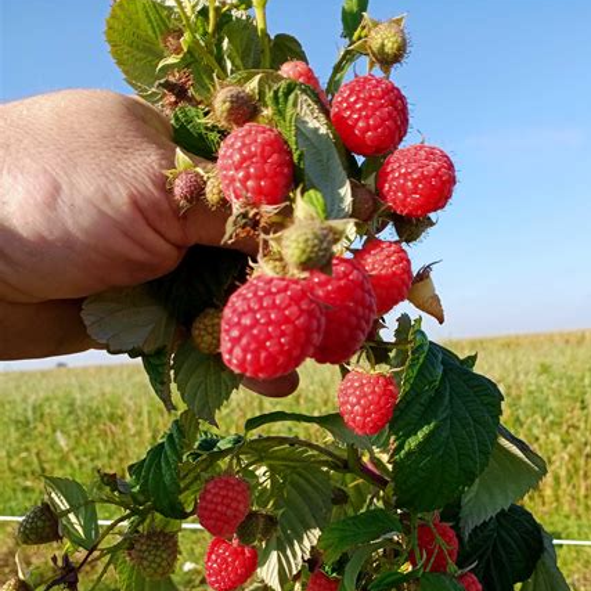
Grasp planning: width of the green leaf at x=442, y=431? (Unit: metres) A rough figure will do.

Probably around 0.03 metres.

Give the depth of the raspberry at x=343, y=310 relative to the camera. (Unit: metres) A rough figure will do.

It's 0.32 metres away.

